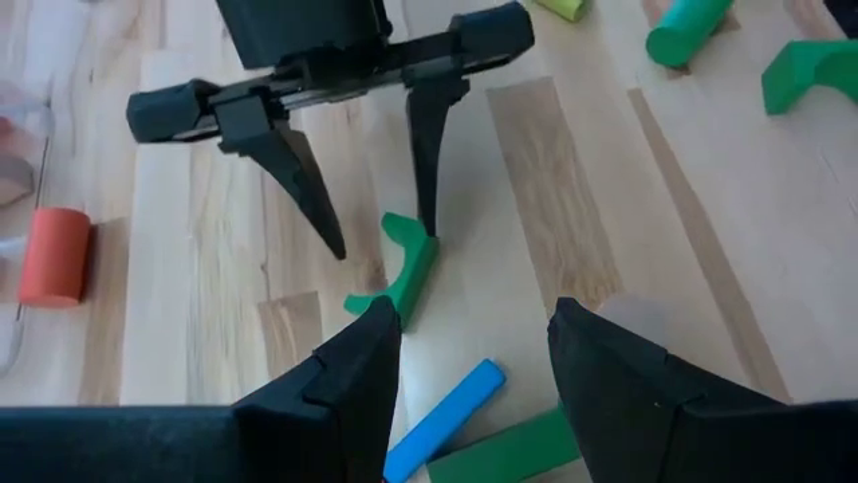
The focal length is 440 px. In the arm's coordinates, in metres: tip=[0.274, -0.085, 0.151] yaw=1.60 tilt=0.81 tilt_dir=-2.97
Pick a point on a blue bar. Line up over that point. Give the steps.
Blue bar: at (484, 381)
Spot straight below the gripper: (488, 385)
Error right in the picture ≈ -0.002 m
Error up in the picture ≈ 0.002 m
Picture right, in the arm's axes = (cos(yaw), sin(yaw)) = (cos(1.60), sin(1.60)) = (-0.029, 1.000)
Picture up, in the arm's axes = (-sin(yaw), cos(yaw)) = (-1.000, -0.029)
Move = error right × picture right + error up × picture up = -0.002 × (-0.029, 1.000) + 0.002 × (-1.000, -0.029) = (-0.002, -0.002) m
New position = tip + move = (0.274, -0.085) + (-0.002, -0.002) = (0.272, -0.087) m
Length of the move = √((-0.002)² + (-0.002)²) = 0.003 m
Lined up before moving (within 0.02 m)? 0.003 < 0.02, so yes
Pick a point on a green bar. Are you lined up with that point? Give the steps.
Green bar: at (534, 447)
Spot straight below the gripper: (488, 385)
Error right in the picture ≈ 0.020 m
Error up in the picture ≈ -0.028 m
Picture right, in the arm's axes = (cos(yaw), sin(yaw)) = (cos(1.60), sin(1.60)) = (-0.029, 1.000)
Picture up, in the arm's axes = (-sin(yaw), cos(yaw)) = (-1.000, -0.029)
Move = error right × picture right + error up × picture up = 0.020 × (-0.029, 1.000) + (-0.028) × (-1.000, -0.029) = (0.027, 0.021) m
New position = tip + move = (0.274, -0.085) + (0.027, 0.021) = (0.301, -0.064) m
Length of the move = √(0.027² + 0.021²) = 0.034 m
Lined up (within 0.02 m)? 0.034 ≥ 0.02, so no
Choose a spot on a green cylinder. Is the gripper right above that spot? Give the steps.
Green cylinder: at (677, 38)
Spot straight below the gripper: (488, 385)
Error right in the picture ≈ 0.127 m
Error up in the picture ≈ 0.201 m
Picture right, in the arm's axes = (cos(yaw), sin(yaw)) = (cos(1.60), sin(1.60)) = (-0.029, 1.000)
Picture up, in the arm's axes = (-sin(yaw), cos(yaw)) = (-1.000, -0.029)
Move = error right × picture right + error up × picture up = 0.127 × (-0.029, 1.000) + 0.201 × (-1.000, -0.029) = (-0.205, 0.121) m
New position = tip + move = (0.274, -0.085) + (-0.205, 0.121) = (0.069, 0.036) m
Length of the move = √((-0.205)² + 0.121²) = 0.238 m
Lined up (within 0.02 m)? 0.238 ≥ 0.02, so no
